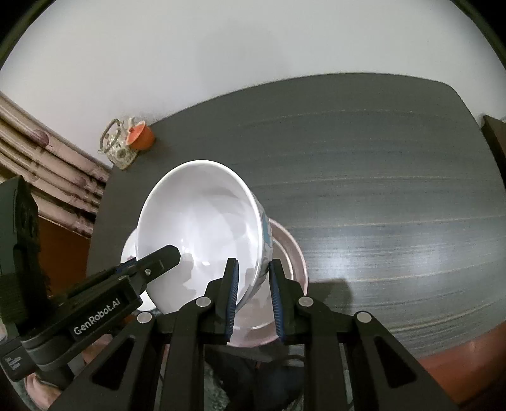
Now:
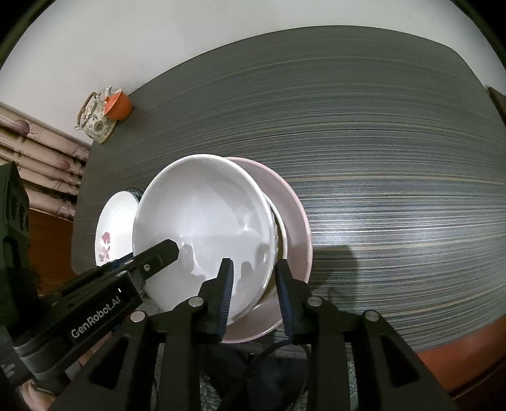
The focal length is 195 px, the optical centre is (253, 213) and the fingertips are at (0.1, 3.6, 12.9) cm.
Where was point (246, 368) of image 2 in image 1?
[252, 375]
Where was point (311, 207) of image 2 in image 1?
[312, 249]
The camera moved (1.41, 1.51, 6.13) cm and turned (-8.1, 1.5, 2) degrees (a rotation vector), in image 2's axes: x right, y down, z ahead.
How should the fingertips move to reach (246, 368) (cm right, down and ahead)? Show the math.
Same point in image 1: (252, 375)
Lens distortion: too large to triangulate
Depth: about 20.1 cm
Right of the camera: about -1.0 cm
Down from the camera: about 20.9 cm
Offset = (right, down, depth) - fingertips = (-1.0, 20.9, 20.1) - (0.1, 3.6, 12.9) = (-1.1, 17.3, 7.2) cm
Between the fingers? no
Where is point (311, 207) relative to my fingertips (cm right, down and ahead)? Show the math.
Same point in image 1: (312, 249)
Lens distortion: too large to triangulate
Depth: about 19.7 cm
Right of the camera: about 6.0 cm
Down from the camera: about -0.5 cm
Offset = (right, down, depth) - fingertips = (6.0, -0.5, 19.7) - (0.1, 3.6, 12.9) = (5.9, -4.1, 6.8) cm
Between the fingers? no
